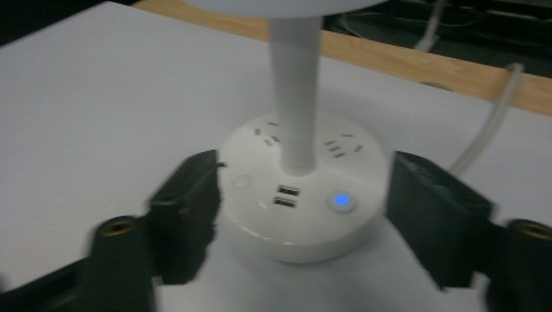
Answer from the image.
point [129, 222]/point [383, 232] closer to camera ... point [129, 222]
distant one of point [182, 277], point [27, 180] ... point [27, 180]
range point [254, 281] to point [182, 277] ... 107 mm
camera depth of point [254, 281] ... 170 mm
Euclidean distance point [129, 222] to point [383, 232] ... 161 mm
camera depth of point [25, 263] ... 188 mm
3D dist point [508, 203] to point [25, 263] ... 328 mm
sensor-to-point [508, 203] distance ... 191 mm
